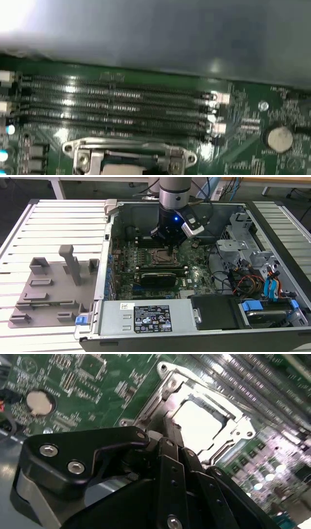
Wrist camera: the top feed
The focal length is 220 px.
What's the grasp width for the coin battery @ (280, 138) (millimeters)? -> About 22 mm.
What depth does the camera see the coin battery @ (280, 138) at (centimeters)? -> Looks like 17.0 cm.
